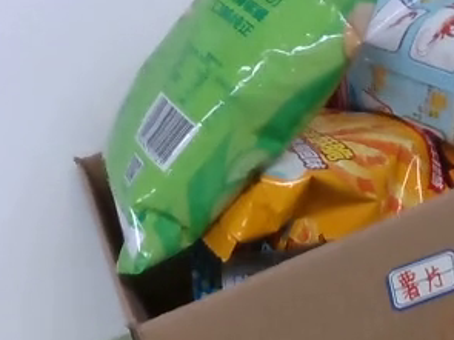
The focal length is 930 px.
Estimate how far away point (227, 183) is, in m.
0.480
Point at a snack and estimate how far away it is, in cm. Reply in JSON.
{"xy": [242, 73], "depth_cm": 46.4}
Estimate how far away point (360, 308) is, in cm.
46.5
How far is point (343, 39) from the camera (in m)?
0.461
